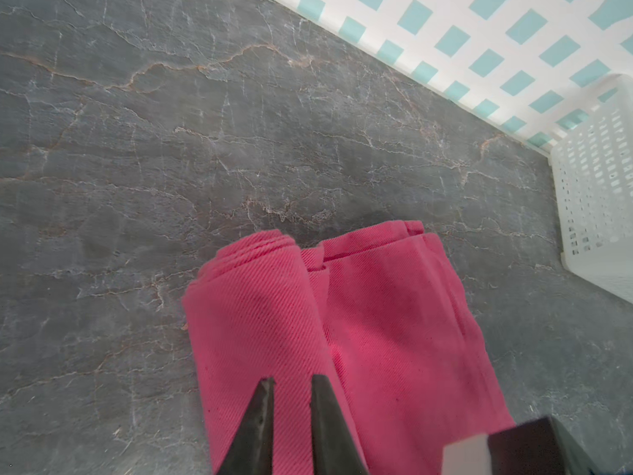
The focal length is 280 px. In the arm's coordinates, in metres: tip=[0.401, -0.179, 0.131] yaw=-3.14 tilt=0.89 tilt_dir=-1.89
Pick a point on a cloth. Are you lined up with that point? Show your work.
Cloth: pixel (385, 296)
Where the gripper would land if lowered straight down: (232, 370)
Offset right in the image ≈ 0.119 m
Offset up in the image ≈ 0.052 m
Image right, in the arm's axes = (cos(yaw), sin(yaw)) = (cos(-3.14), sin(-3.14)) = (-1.000, -0.002)
Image up, in the arm's axes = (-sin(yaw), cos(yaw)) = (0.002, -1.000)
Move = offset right × image right + offset up × image up = 0.119 × (-1.000, -0.002) + 0.052 × (0.002, -1.000) = (-0.119, -0.052) m
New position = tip + move = (0.401, -0.179) + (-0.119, -0.052) = (0.282, -0.231) m
Length of the move = √((-0.119)² + (-0.052)²) = 0.130 m
Lined up (within 0.02 m)? 0.130 ≥ 0.02, so no
